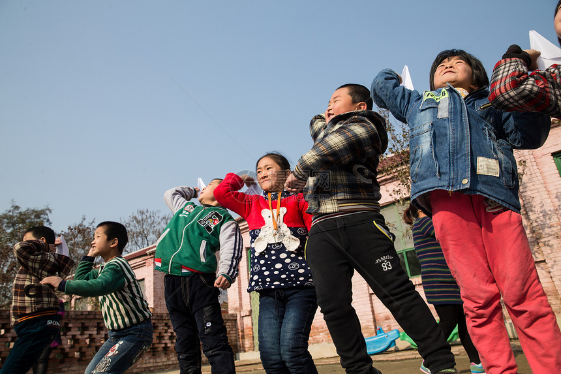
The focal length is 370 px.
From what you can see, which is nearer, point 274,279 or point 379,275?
point 379,275

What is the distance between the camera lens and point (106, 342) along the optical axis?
10.7 feet

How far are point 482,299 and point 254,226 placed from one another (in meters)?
1.78

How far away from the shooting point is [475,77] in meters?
2.51

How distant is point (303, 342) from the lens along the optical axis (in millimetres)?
2531

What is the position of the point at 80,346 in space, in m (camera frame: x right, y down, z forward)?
(-4.21, 3.36, 7.85)

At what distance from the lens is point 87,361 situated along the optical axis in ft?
25.7

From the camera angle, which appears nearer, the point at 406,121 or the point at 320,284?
the point at 320,284

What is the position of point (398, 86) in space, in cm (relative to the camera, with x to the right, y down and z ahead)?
(84, -71, 264)

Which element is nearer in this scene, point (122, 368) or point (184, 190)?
point (122, 368)

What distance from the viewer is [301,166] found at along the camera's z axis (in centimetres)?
224

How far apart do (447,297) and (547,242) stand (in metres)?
5.36

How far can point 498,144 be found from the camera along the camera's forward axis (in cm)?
224

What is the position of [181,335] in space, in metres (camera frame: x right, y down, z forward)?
(-0.84, 1.26, 3.15)

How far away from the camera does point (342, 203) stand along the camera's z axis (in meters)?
2.24

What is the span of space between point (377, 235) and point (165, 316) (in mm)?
9384

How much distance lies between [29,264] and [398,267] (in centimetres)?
391

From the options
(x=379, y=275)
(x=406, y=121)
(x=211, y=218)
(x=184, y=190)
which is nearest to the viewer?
(x=379, y=275)

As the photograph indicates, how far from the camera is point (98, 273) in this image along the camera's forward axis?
3.64 meters

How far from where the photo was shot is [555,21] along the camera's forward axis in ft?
6.76

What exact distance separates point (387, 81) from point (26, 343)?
3.99 meters

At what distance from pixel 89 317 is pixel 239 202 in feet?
22.2

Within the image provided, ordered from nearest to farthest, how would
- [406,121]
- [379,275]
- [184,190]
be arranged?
[379,275] → [406,121] → [184,190]
